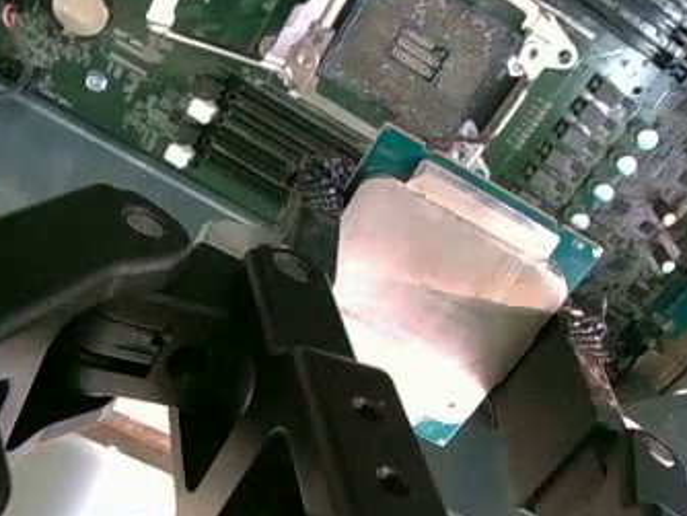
So which is further, the point at (381, 469) or the cpu at pixel (449, 286)? The cpu at pixel (449, 286).
How far is the point at (212, 445) from me, looking through this camera (cm)? ~10 centimeters.
How far away does the point at (609, 327) sit from the point where this was shot (cm)? ~36 centimeters.
I'm trying to tell which is farther from the camera, the point at (472, 107) or the point at (502, 342). The point at (472, 107).
Is it the point at (576, 490) or the point at (340, 342) that's farther from the camera? The point at (576, 490).
